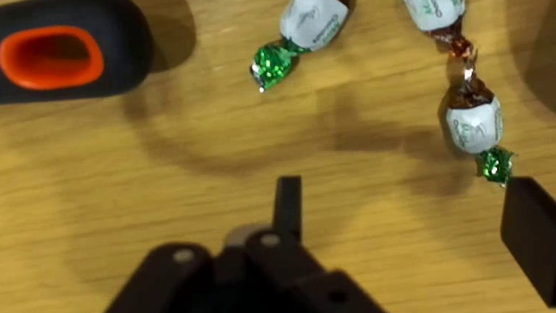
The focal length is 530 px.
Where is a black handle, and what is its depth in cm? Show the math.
Pixel: (52, 47)
Edge pixels: (2, 5), (19, 102)
Span in the image = √((19 - 2)² + (102 - 5)²) = 98 px
True span ≈ 3.2 cm
Distance from the camera = focal length × true span / span in the image = 530 × 3.2 / 98 = 17.3 cm
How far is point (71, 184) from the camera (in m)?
0.237
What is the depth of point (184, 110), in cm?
22.0
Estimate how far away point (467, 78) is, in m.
0.198
